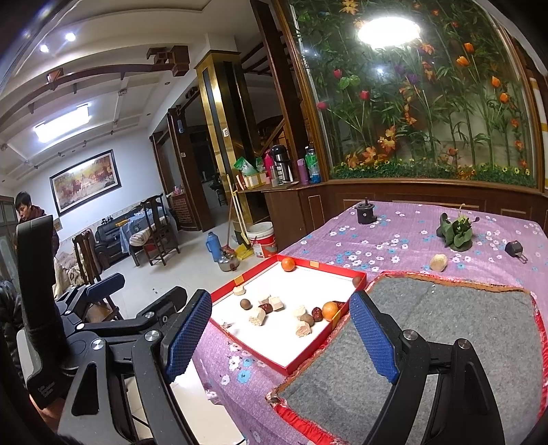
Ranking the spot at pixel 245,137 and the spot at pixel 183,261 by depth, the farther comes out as the spot at pixel 183,261.
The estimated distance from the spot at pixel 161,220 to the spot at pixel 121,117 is 268cm.
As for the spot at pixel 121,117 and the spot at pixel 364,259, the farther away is the spot at pixel 121,117.
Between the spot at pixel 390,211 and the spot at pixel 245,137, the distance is 202cm.
